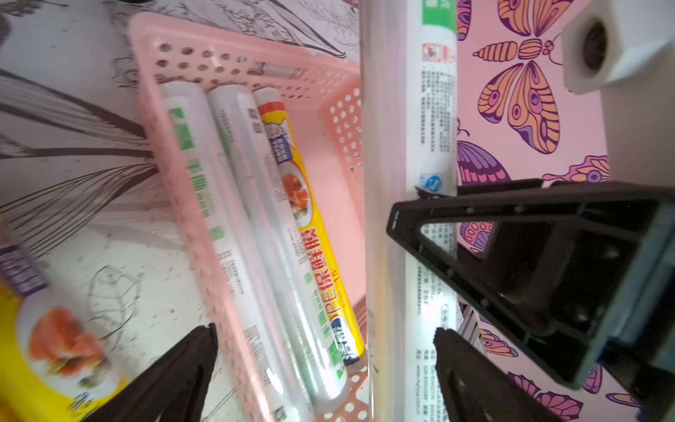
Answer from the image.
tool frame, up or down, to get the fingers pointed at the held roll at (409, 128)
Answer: Up
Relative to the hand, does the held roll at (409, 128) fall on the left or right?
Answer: Right
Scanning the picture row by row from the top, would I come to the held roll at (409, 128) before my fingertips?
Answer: Yes
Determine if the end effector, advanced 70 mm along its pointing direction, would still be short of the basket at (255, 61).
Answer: Yes
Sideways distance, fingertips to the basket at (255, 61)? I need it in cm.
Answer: Left 6 cm
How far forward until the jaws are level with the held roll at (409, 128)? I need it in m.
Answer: Roughly 0.06 m
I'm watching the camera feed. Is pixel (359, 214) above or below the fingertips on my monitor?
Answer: Above
